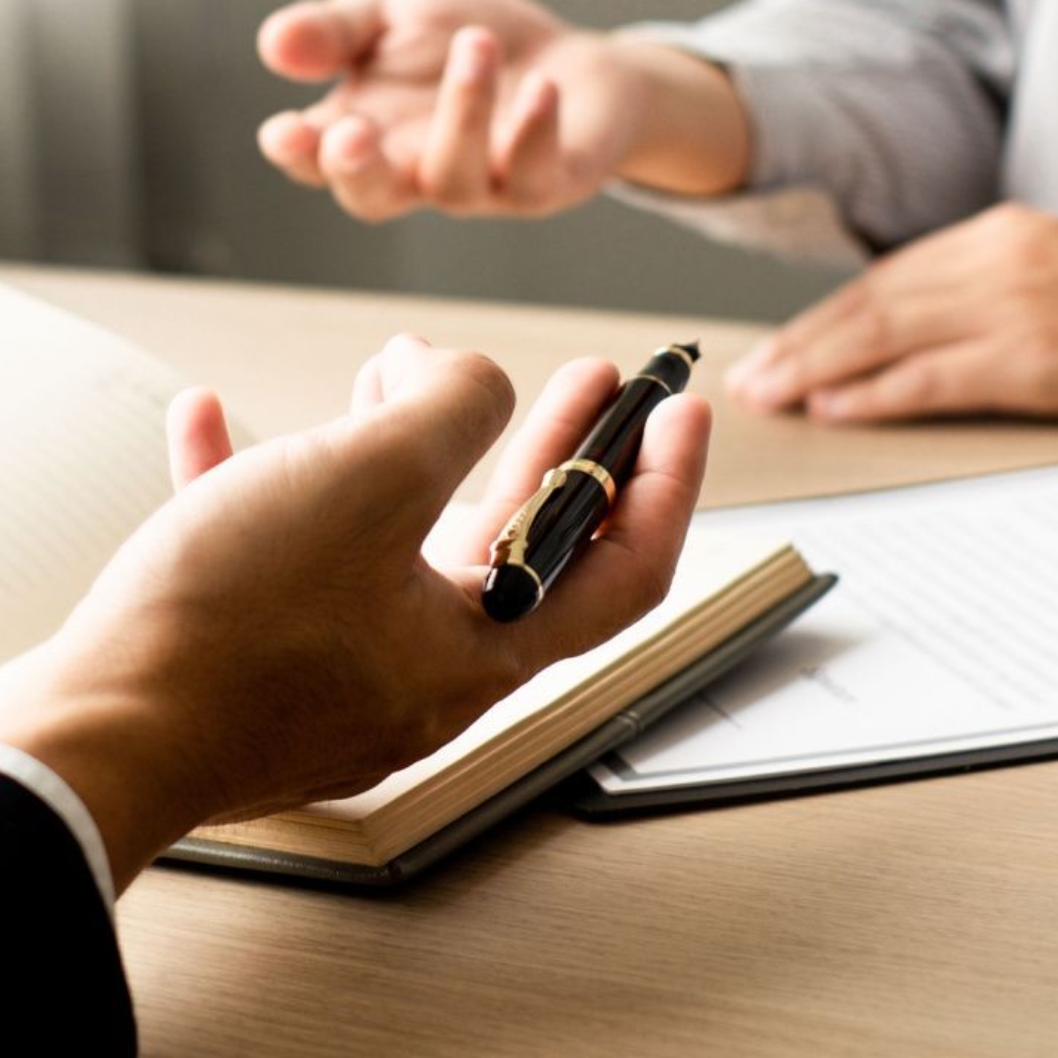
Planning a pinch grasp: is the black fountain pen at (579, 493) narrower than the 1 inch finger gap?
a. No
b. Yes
b

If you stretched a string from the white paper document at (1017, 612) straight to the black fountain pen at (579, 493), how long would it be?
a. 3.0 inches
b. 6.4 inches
b

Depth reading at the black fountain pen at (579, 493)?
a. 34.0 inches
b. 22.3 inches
a

